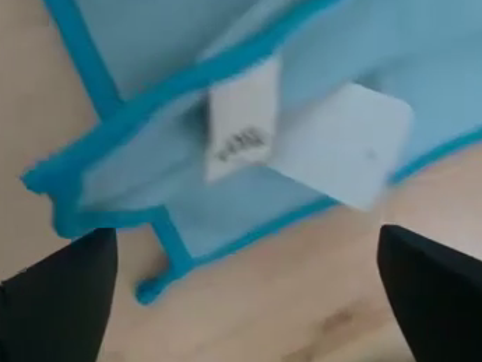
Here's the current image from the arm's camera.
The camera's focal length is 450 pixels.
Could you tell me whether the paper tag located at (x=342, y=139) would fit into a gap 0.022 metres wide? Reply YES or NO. NO.
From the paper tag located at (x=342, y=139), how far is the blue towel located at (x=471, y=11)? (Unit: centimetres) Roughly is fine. About 7 centimetres.
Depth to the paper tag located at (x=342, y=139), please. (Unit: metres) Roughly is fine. About 0.14 metres.
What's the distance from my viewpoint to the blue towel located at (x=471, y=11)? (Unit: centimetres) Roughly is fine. About 16 centimetres.
